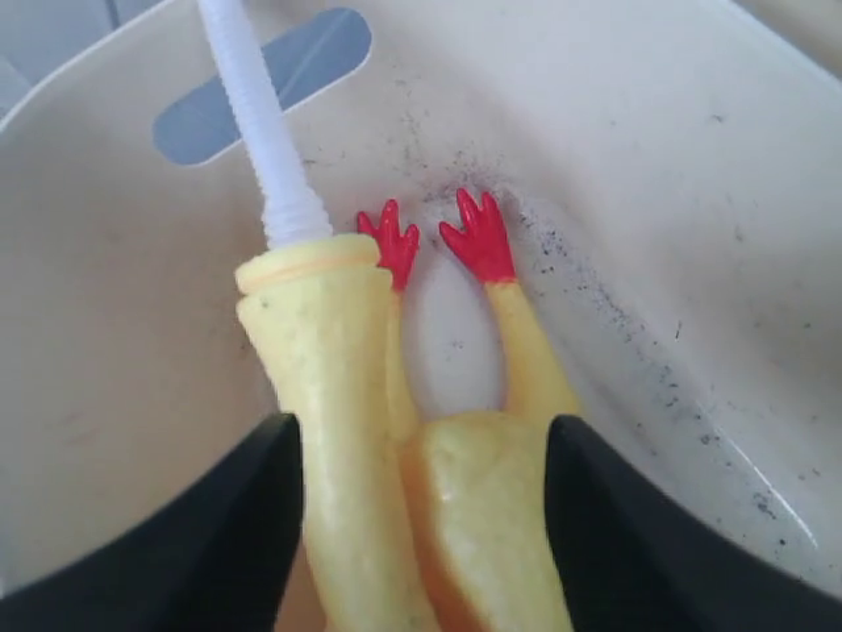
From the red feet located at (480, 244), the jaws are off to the left as seen in the photo.
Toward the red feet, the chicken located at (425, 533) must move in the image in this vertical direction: up.
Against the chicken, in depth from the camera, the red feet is farther.
